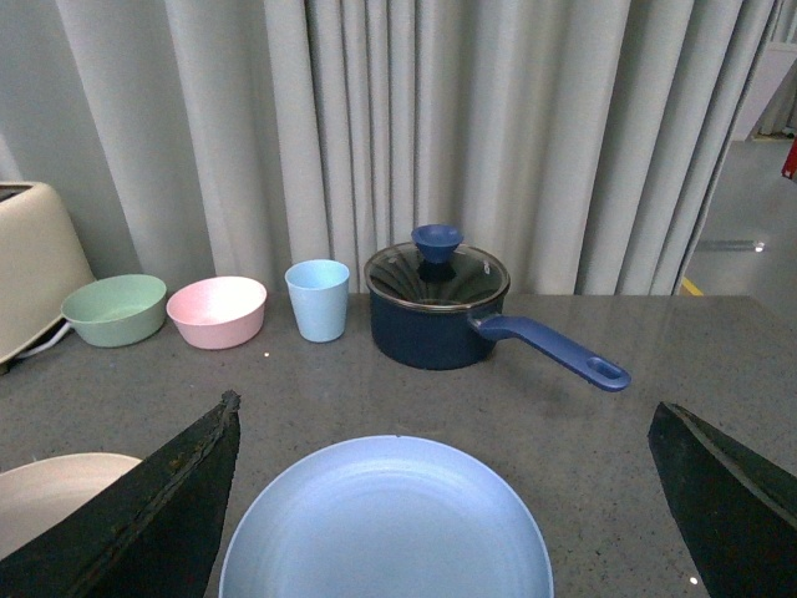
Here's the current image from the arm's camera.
If you cut the photo in half but wanted to keep the part of the beige plate at (x=42, y=491), which half would you throw away, right or left?
Answer: Right.
To push the beige plate at (x=42, y=491) aside, should the gripper travel along the right or left part of the frame?
Answer: Left.
